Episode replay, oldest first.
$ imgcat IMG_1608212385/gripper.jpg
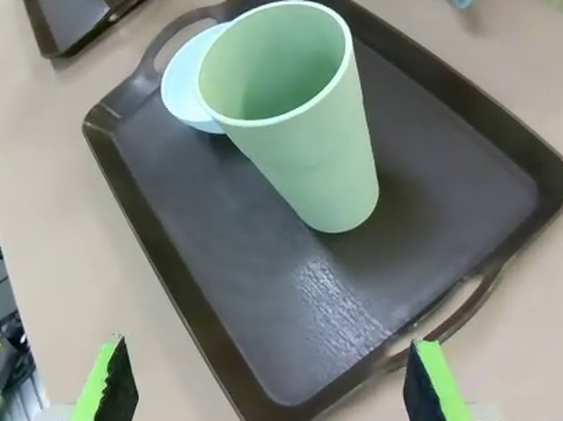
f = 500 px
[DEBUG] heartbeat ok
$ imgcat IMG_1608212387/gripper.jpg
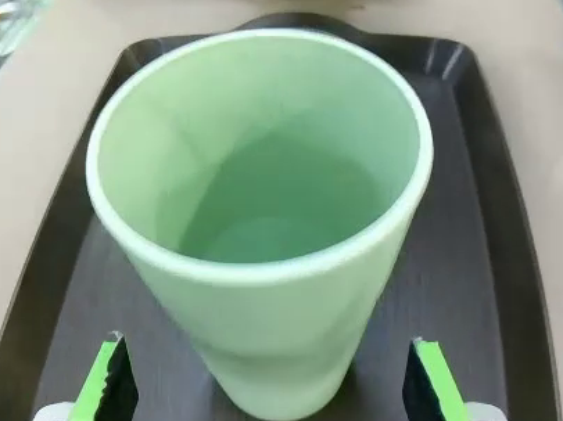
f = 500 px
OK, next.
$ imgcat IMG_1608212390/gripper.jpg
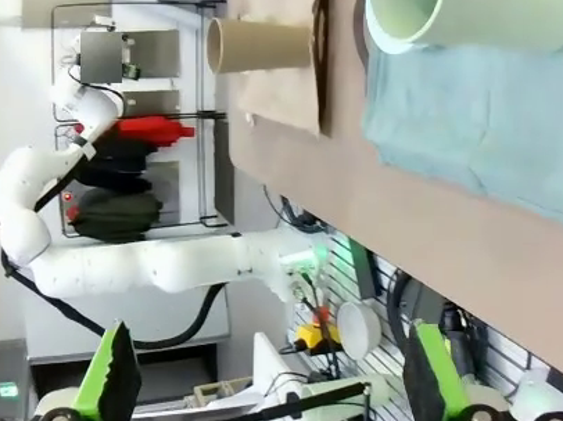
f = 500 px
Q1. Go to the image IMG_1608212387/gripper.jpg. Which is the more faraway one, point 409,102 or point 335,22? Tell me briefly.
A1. Point 335,22 is farther.

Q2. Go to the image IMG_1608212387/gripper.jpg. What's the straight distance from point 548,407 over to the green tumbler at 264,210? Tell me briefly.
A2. My estimate is 16.6 centimetres.

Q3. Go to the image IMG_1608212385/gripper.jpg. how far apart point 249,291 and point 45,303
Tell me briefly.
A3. Looks like 21.5 centimetres.

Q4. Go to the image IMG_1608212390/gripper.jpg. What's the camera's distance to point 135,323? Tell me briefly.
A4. It's roughly 458.9 centimetres from the lens.

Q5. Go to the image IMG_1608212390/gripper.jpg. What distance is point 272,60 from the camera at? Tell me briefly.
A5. 75.3 centimetres from the camera.

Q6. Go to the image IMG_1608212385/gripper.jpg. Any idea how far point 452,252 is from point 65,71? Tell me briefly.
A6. Best guess: 51.7 centimetres.

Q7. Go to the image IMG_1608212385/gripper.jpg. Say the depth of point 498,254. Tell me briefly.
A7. Roughly 31.5 centimetres.

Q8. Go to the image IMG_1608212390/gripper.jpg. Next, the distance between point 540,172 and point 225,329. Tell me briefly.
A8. Around 470.9 centimetres.

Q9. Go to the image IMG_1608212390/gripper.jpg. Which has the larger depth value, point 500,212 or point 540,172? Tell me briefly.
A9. Point 500,212, by depth.

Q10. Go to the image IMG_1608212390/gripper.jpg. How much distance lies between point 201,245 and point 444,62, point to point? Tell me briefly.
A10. Somewhere around 72.8 centimetres.

